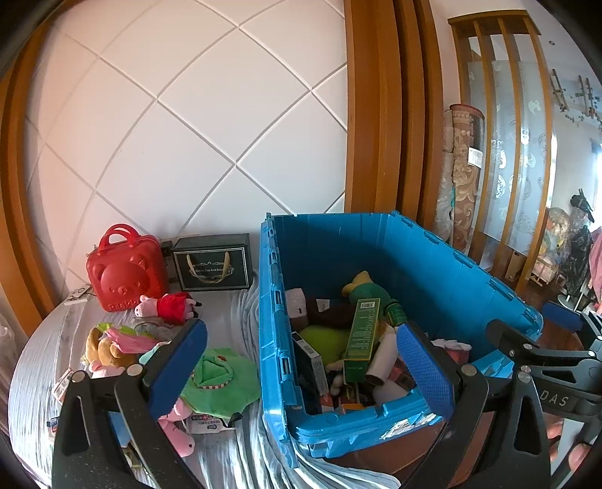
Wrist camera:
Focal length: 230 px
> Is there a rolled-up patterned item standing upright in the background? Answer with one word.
Yes
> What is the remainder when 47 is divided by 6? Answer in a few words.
Five
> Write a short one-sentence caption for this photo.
A gripper reaches toward a pile of soft toys and an open bin of assorted items.
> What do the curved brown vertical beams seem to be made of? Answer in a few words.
Wood
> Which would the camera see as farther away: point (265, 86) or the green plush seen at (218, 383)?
point (265, 86)
